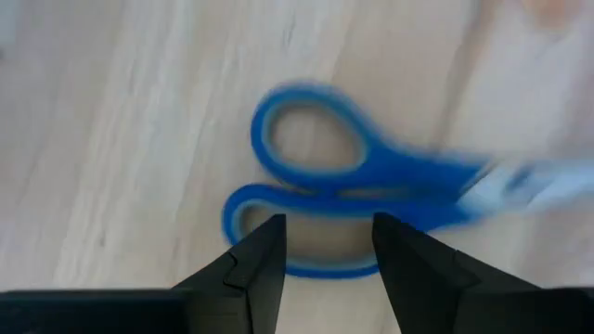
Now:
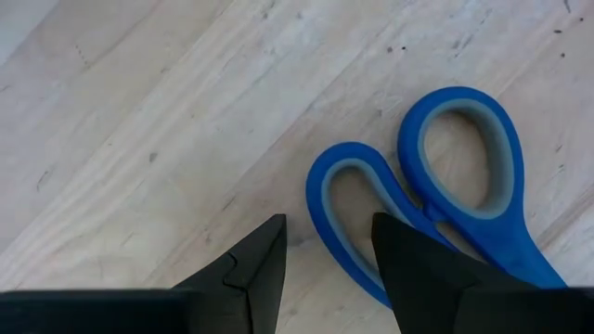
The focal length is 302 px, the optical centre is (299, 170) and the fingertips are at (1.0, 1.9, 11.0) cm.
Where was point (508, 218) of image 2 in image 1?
[381, 147]
